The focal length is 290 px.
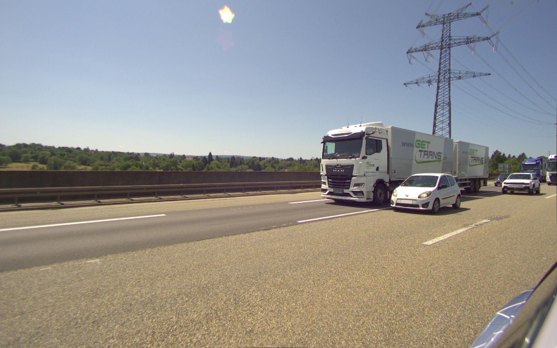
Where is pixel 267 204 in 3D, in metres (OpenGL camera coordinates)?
(-0.31, -1.49, -13.04)

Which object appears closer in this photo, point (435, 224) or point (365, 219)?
point (435, 224)

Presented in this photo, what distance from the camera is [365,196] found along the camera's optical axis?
1231 centimetres

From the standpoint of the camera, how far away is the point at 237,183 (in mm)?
17402

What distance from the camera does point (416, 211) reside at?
36.4 ft

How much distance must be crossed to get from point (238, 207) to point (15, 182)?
9.21m

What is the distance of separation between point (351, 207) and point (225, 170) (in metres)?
9.02

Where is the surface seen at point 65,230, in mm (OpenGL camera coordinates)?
(-5290, -1443, -7282)

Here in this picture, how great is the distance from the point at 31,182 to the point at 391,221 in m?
14.3

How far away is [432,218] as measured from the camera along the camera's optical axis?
9193mm

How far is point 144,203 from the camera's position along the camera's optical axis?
517 inches

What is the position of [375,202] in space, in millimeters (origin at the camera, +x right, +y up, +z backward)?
(4545, -1384, -12981)

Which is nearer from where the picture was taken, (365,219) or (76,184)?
(365,219)

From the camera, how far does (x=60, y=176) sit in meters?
12.8

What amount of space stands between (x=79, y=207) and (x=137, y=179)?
3490 millimetres

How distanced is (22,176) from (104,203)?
132 inches

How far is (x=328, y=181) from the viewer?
13.6 meters

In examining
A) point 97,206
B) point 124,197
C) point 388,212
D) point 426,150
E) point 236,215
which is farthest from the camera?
point 426,150

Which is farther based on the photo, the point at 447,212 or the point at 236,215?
the point at 447,212

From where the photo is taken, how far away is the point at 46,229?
7406 mm

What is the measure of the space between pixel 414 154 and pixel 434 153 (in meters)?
2.56

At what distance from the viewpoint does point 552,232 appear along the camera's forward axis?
23.3ft

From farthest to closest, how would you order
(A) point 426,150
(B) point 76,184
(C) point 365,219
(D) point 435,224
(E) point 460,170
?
(E) point 460,170 > (A) point 426,150 > (B) point 76,184 > (C) point 365,219 > (D) point 435,224
